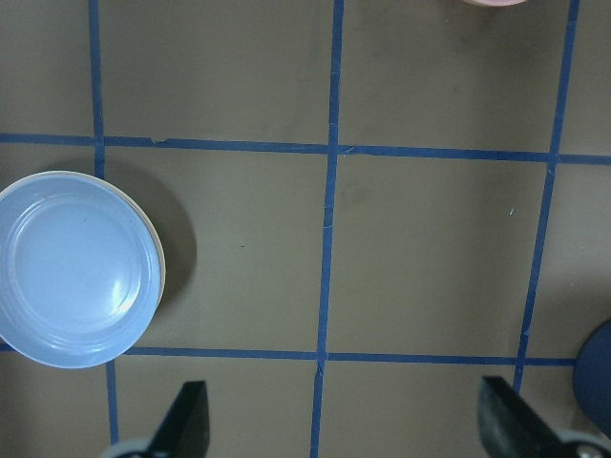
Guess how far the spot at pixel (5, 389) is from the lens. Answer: About 53.0 centimeters
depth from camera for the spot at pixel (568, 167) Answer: About 47.5 centimeters
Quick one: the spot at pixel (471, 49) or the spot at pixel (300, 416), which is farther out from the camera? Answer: The spot at pixel (300, 416)
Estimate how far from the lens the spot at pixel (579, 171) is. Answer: About 47.6 centimeters
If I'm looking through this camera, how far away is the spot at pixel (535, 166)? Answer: About 47.5 centimeters
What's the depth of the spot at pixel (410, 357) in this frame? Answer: About 52.6 centimeters
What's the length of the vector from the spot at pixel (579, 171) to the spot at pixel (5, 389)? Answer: About 70.7 centimeters
